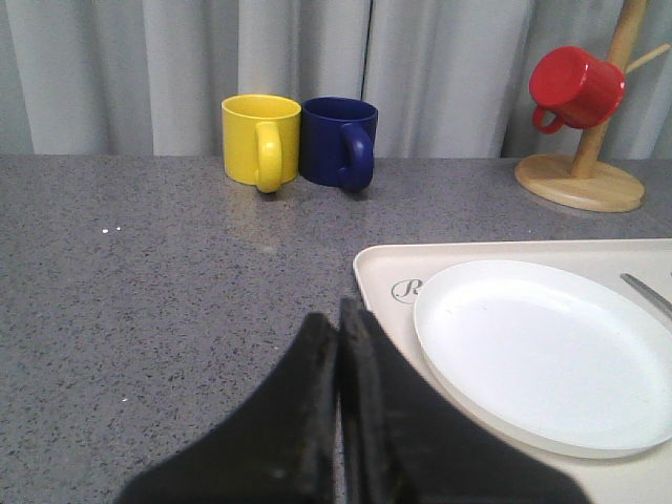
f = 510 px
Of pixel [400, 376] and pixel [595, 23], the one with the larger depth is pixel [595, 23].
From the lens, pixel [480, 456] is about 64 mm away.
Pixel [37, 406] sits 305 mm from the camera.
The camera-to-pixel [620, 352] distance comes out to 376 mm.
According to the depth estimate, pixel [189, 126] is 634 mm from the camera.
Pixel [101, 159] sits 621 mm from the camera.
